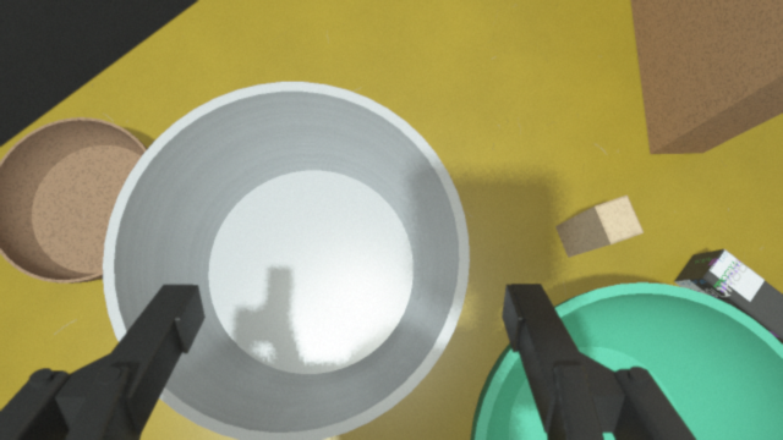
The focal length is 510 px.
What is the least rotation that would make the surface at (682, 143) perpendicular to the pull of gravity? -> roughly 90 deg
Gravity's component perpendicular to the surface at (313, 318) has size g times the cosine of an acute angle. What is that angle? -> roughly 0 deg
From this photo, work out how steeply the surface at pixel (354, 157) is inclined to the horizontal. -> roughly 78 deg
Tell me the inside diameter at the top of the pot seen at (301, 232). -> roughly 12.6 cm
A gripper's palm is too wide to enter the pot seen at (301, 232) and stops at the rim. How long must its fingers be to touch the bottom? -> roughly 6.8 cm
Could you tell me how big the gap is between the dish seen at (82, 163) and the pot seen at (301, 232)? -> roughly 1.2 cm
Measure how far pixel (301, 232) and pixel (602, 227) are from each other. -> roughly 14.0 cm
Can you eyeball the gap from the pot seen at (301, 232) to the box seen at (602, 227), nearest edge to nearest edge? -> roughly 6.1 cm
